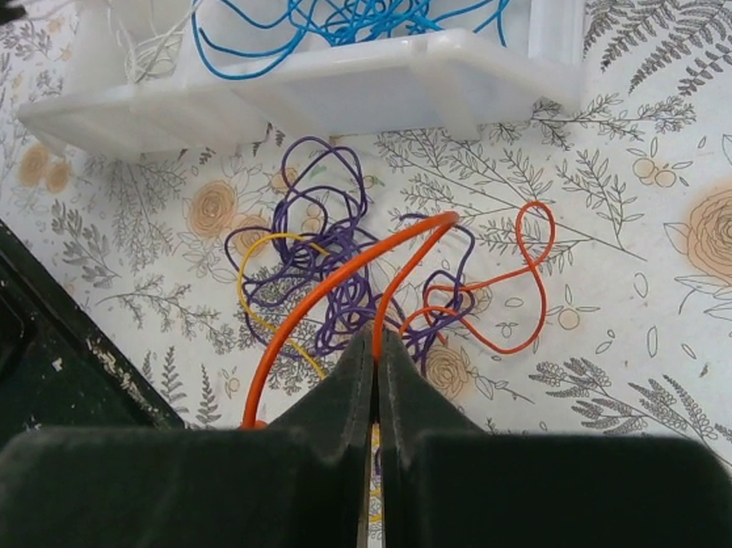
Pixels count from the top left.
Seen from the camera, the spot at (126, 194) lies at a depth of 38.1 cm.
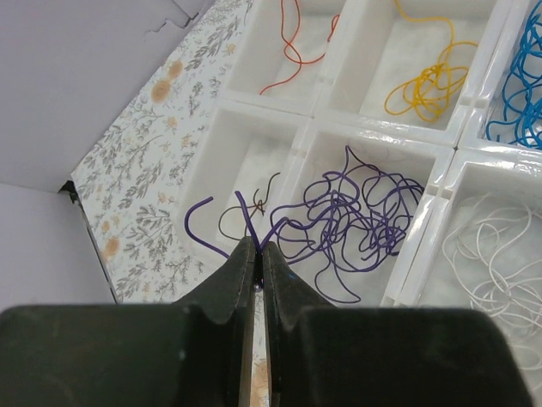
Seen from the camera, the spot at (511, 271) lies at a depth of 28.4 cm.
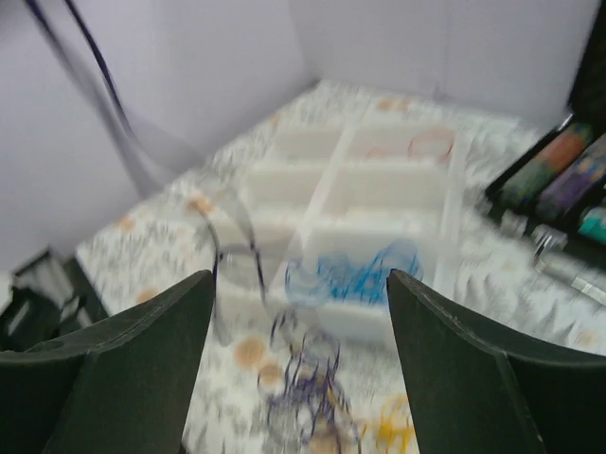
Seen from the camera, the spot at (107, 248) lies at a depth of 69.9 cm.
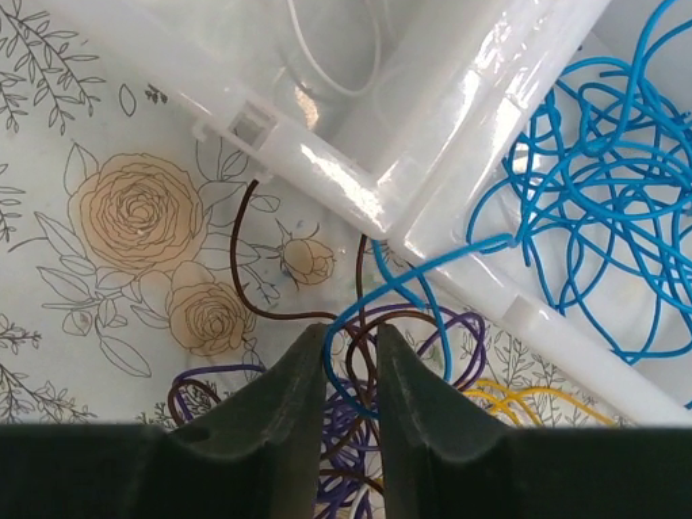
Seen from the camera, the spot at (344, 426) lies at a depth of 19.0 cm.
